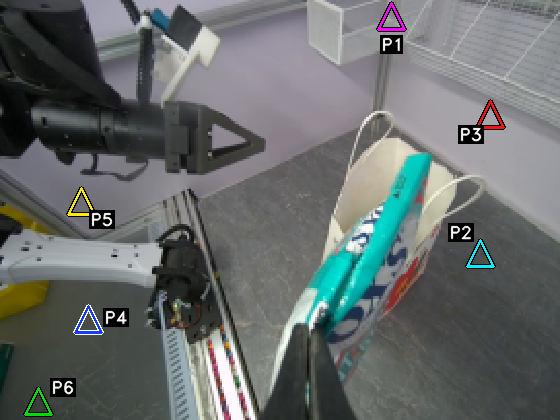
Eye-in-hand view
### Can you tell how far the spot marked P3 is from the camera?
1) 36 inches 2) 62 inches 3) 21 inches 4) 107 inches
3) 21 inches

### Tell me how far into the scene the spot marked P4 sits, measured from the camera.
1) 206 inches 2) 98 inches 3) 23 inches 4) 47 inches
3) 23 inches

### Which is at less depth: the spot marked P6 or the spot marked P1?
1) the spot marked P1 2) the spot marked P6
2) the spot marked P6

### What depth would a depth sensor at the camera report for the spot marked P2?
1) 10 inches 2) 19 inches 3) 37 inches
2) 19 inches

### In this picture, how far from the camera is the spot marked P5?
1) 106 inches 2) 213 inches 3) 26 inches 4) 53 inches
3) 26 inches

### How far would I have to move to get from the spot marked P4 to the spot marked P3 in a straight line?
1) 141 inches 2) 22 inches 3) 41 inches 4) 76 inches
3) 41 inches

